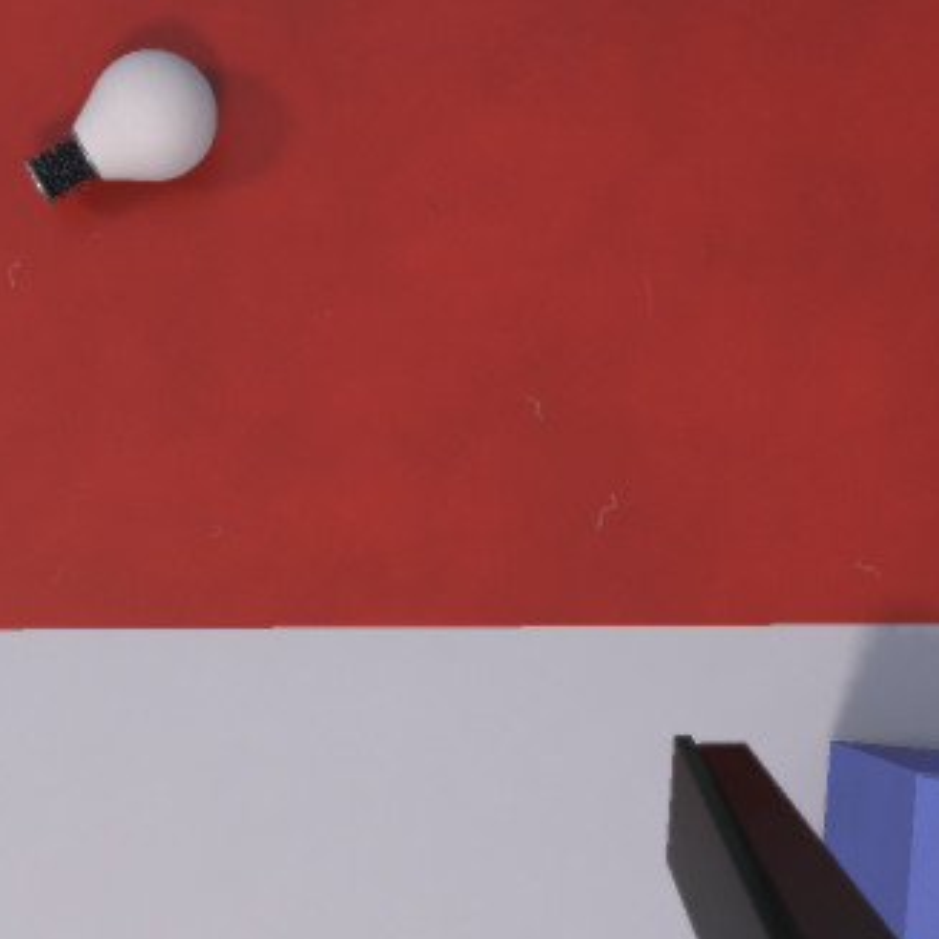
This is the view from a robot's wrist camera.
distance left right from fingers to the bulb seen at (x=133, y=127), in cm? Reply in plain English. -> The side offset from the fingertips to the bulb seen at (x=133, y=127) works out to 2.8 cm to the left.
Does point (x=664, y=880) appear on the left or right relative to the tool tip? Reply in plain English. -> To reach point (x=664, y=880), the hand has to go right.
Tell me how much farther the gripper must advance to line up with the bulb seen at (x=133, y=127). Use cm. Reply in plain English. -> The approach-axis offset between the TCP and the bulb seen at (x=133, y=127) is 25.1 cm.
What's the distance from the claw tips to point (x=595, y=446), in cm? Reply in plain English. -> Straight-line range from the fingertips to point (x=595, y=446): 26.5 cm.
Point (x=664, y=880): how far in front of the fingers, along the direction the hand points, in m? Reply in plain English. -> The gripper's remaining advance to be level with point (x=664, y=880) is 0.208 m.
